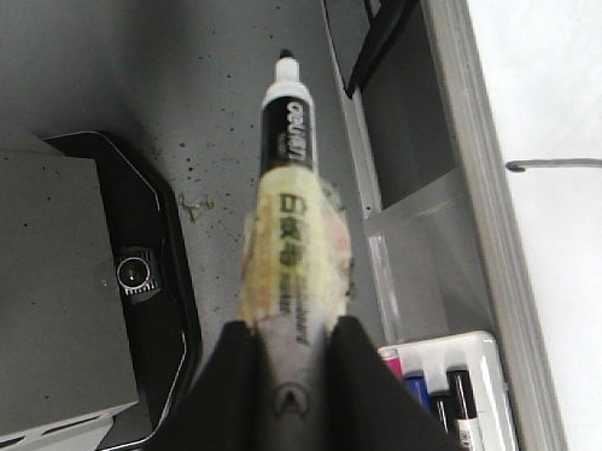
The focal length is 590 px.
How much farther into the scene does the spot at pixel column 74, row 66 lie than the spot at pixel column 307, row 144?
~97.0cm
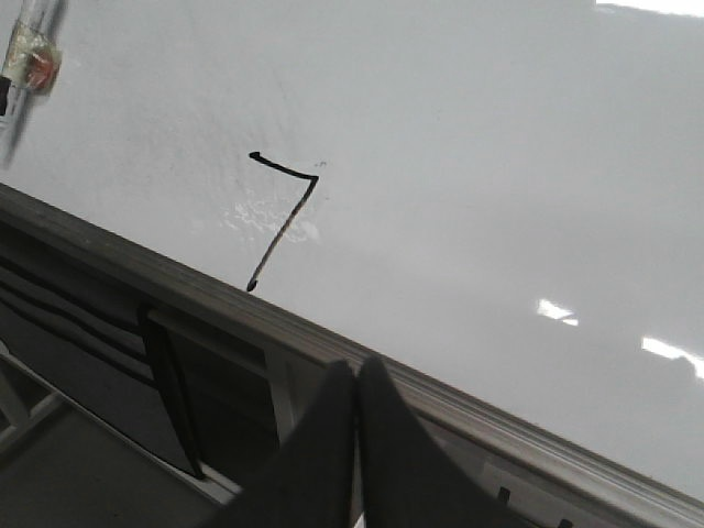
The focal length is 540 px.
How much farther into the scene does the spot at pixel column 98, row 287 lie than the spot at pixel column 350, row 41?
~20.3cm
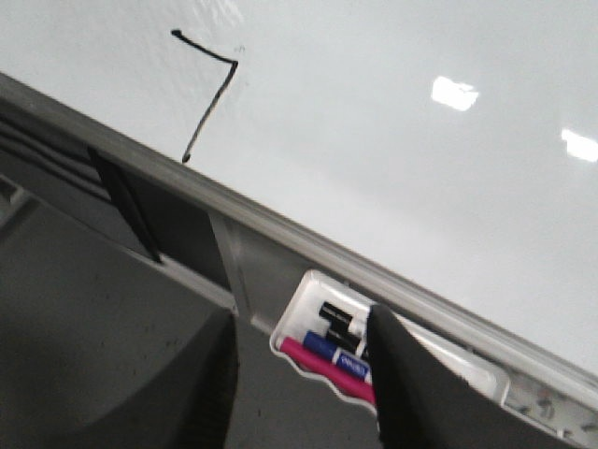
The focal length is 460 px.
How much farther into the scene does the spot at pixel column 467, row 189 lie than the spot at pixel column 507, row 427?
~19.5cm
